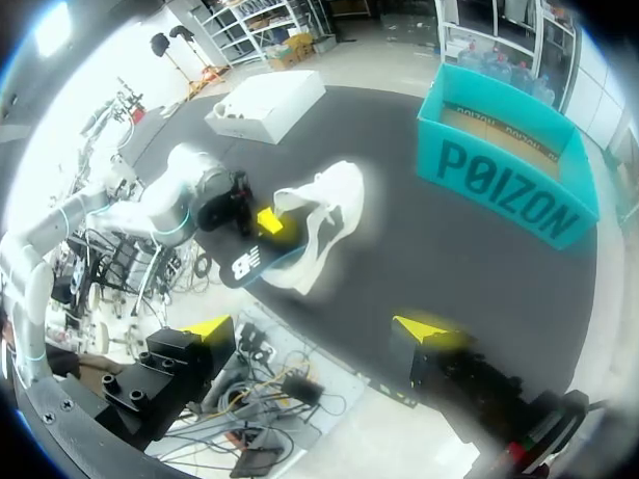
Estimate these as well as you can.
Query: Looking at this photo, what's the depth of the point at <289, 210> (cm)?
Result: 35 centimetres.
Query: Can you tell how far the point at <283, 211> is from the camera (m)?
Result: 0.35 metres.
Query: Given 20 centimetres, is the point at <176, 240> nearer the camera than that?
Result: No.
